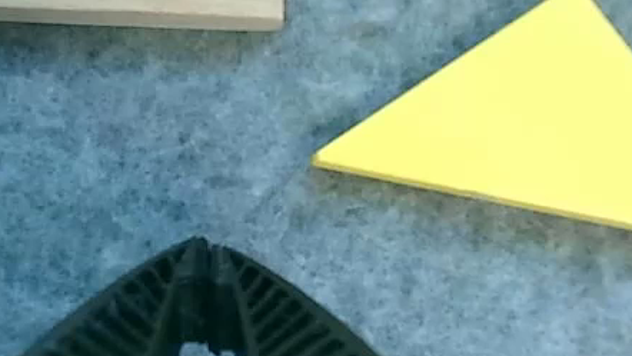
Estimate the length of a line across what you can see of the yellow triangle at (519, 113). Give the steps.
Physical size ≈ 4.5 cm
Edges: (501, 203), (542, 1)
Size in the image = √((542 - 501)² + (203 - 1)²) = 206 px
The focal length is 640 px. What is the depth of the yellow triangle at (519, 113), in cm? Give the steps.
Distance = focal length × physical size / size in the image = 640 × 4.5 / 206 = 14.0 cm
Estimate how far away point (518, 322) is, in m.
0.138
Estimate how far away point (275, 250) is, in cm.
13.9
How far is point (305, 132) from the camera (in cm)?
14.3
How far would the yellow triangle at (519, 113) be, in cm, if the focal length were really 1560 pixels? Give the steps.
Distance = focal length × physical size / size in the image = 1560 × 4.5 / 206 = 34.1 cm
